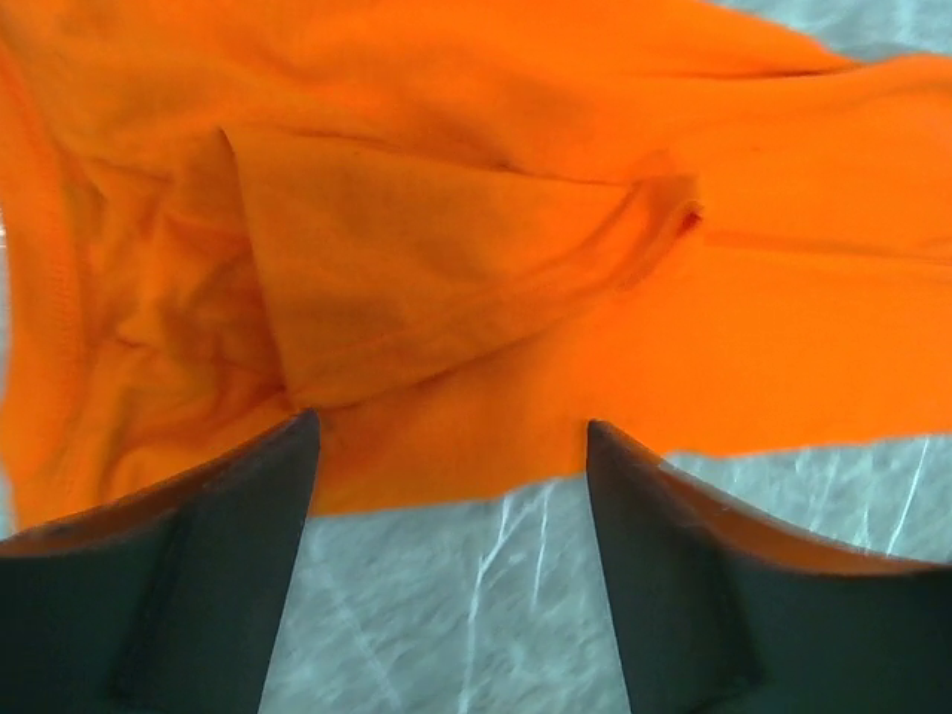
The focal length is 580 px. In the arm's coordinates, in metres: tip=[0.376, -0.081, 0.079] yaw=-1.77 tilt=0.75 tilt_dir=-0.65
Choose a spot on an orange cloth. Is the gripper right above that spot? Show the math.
Orange cloth: at (464, 226)
Where the gripper would land: (400, 382)
Gap right in the picture: about 0.024 m
Gap up in the picture: about 0.052 m
Picture right, in the arm's axes = (cos(yaw), sin(yaw)) = (cos(-1.77), sin(-1.77)) = (-0.198, -0.980)
Picture up, in the arm's axes = (-sin(yaw), cos(yaw)) = (0.980, -0.198)
Move = gap right * picture right + gap up * picture up = 0.024 * (-0.198, -0.980) + 0.052 * (0.980, -0.198) = (0.046, -0.034) m
Target = tip + move = (0.376, -0.081) + (0.046, -0.034) = (0.422, -0.115) m
Length of the move = sqrt(0.046^2 + (-0.034)^2) = 0.057 m
Lined up (within 0.02 m)? 0.057 >= 0.02, so no
